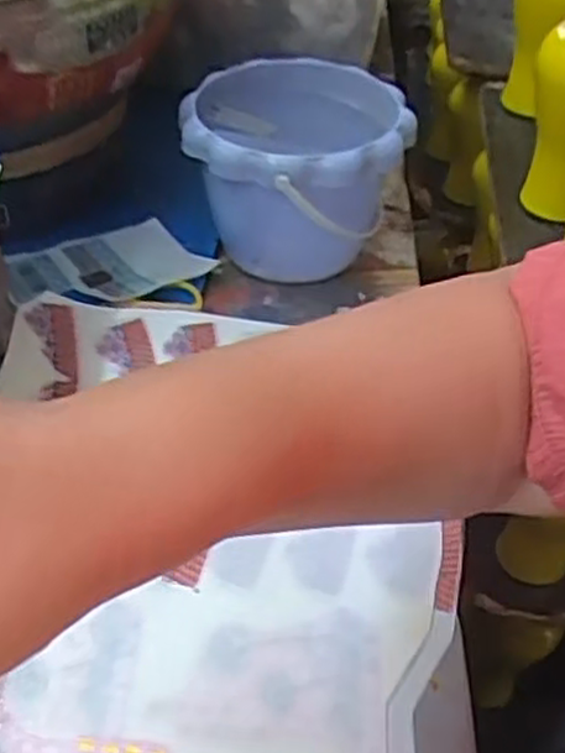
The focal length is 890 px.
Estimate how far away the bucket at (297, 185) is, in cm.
62.2
